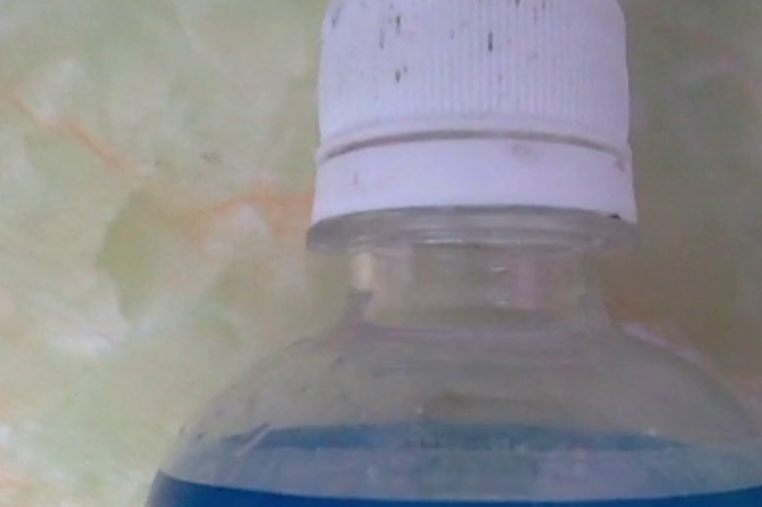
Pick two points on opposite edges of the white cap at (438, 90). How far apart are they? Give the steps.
Actual span ≈ 3.4 cm
Edges: (317, 91), (626, 89)
Span in pixels = √((626 - 317)² + (91 - 89)²) = 309 px
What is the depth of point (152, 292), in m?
0.126
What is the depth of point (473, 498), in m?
0.061
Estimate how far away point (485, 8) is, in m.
0.078
